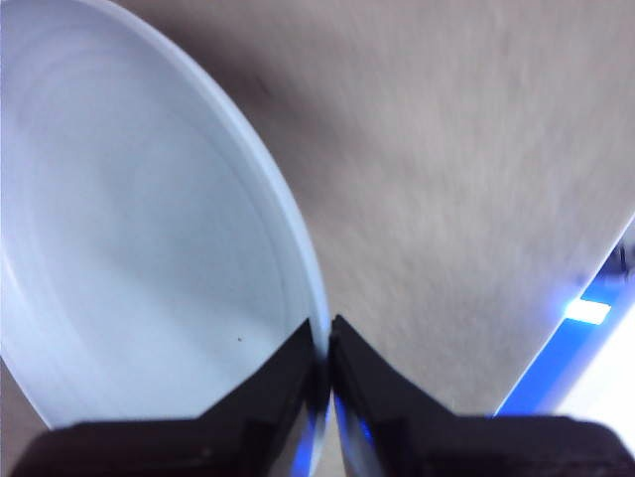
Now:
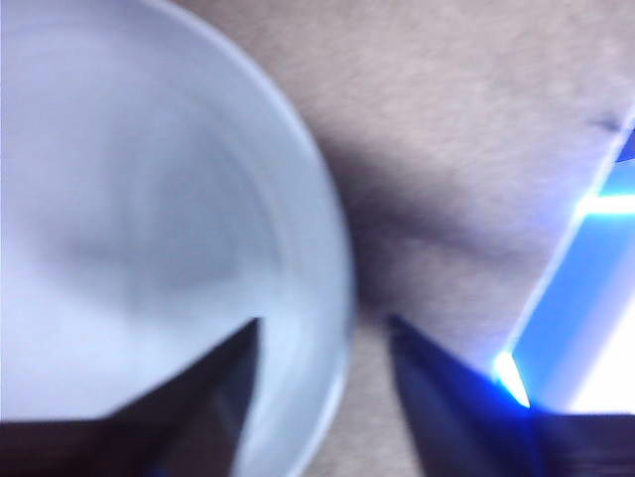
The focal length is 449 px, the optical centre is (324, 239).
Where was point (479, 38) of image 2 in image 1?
[523, 231]
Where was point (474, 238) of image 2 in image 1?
[506, 326]
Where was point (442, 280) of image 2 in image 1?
[486, 346]
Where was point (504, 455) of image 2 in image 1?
on the gripper
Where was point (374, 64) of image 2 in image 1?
[470, 231]
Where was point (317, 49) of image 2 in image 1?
[442, 218]
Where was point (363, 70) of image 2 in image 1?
[464, 233]
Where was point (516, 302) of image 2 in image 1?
[523, 364]
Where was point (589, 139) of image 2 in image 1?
[569, 289]
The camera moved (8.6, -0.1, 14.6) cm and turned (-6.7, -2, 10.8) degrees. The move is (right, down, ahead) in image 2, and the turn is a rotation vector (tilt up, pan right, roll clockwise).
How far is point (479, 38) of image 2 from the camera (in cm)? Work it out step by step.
In image 1: (523, 231)
Lens distortion: small
Without the rotation = (523, 231) rotated by (6.7, 2, -10.8) degrees = (535, 138)
Disparity in y = 138 - 38 = 100 px
Pixels from centre = 138 - 239 = -101 px
Depth = (focal length × move down - pixels from centre × move ahead) / disparity = (449 × (-0.1) - (-101) × 14.6) / 100 = (-44.9 - (-1474.6)) / 100 = 1429.7 / 100 = 14.3 cm
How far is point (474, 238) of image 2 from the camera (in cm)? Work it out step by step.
In image 1: (506, 326)
Lens distortion: small
Without the rotation = (506, 326) rotated by (6.7, 2, -10.8) degrees = (531, 237)
Disparity in x = 531 - 474 = 57 px
Pixels from centre = 531 - 324 = 207 px
Depth = (focal length × move right - pixels from centre × move ahead) / disparity = (449 × 8.6 - 207 × 14.6) / 57 = (3861.4 - 3022.2) / 57 = 839.2 / 57 = 14.7 cm
